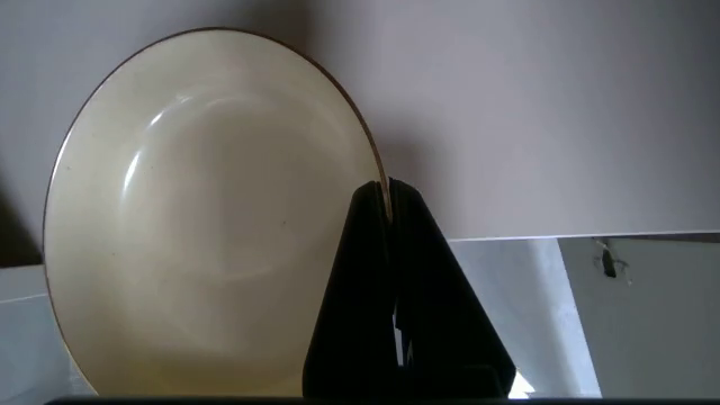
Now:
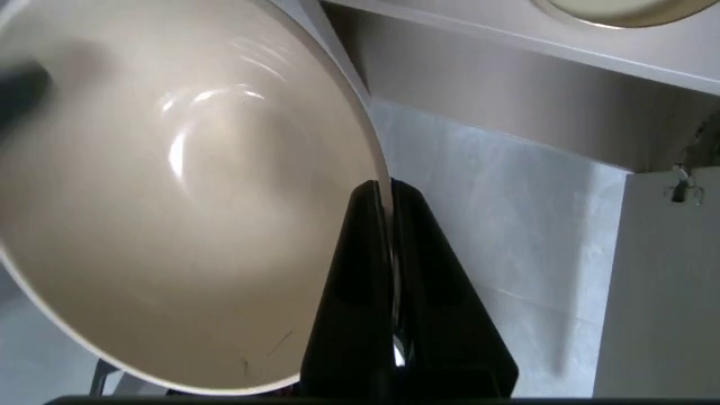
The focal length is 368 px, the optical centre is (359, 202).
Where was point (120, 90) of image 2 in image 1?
out of view
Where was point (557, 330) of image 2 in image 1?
out of view
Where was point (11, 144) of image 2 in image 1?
out of view
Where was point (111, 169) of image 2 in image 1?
out of view
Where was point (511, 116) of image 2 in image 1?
hidden
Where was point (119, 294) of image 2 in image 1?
out of view
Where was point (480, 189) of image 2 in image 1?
hidden
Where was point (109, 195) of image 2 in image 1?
out of view
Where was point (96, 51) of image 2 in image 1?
out of view
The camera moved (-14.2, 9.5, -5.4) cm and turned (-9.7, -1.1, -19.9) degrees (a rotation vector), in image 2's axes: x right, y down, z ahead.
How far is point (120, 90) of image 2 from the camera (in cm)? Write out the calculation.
Same point in image 1: out of view, so can't triangulate
Estimated depth ~ 14.5 cm
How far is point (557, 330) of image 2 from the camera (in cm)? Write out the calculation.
Same point in image 1: out of view, so can't triangulate
Estimated depth ~ 60.5 cm
